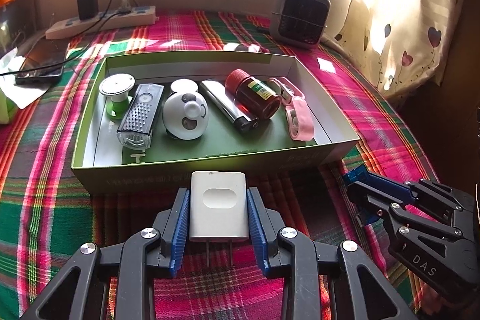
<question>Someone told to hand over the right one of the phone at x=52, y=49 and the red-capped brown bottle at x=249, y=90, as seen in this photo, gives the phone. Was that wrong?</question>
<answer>Yes</answer>
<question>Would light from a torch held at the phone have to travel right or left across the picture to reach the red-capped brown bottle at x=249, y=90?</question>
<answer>Right</answer>
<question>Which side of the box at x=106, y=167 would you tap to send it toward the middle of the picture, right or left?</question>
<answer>Left</answer>
